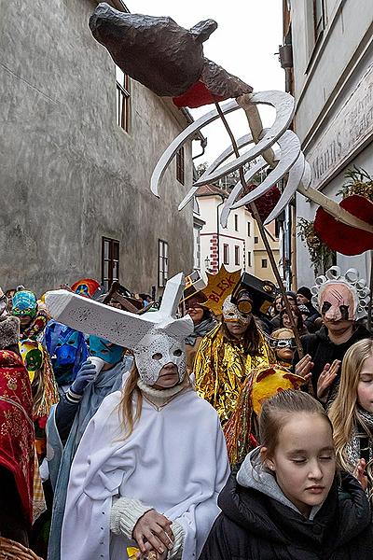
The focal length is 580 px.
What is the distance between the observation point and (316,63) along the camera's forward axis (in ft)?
32.4

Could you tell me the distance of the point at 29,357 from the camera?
14.3ft

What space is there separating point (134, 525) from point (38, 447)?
79.8 inches

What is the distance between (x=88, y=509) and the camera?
8.16ft

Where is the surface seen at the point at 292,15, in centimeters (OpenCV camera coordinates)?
(258, -645, 1419)

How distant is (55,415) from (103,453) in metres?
0.95

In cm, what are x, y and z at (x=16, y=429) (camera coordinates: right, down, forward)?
(-75, 66, 255)

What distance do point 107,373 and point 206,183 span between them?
4.21ft

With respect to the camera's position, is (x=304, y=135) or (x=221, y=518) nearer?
(x=221, y=518)

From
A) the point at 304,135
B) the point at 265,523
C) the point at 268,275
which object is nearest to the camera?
the point at 265,523

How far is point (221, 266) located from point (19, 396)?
2.51 metres

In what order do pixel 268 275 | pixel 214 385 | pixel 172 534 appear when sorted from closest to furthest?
pixel 172 534
pixel 214 385
pixel 268 275

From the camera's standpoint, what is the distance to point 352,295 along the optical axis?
12.2 feet

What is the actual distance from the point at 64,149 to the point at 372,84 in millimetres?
6511

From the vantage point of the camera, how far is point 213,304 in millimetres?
4496

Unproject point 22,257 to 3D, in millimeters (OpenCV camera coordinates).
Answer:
(-2663, -372, 9469)

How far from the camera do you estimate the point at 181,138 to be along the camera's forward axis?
10.5ft

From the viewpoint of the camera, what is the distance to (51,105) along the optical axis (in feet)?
34.5

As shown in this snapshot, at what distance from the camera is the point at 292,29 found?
47.7 feet

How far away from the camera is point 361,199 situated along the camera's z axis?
3.32 m

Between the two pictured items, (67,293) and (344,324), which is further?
(344,324)

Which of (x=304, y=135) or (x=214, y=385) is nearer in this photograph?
(x=214, y=385)

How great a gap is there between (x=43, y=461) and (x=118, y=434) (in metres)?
1.61
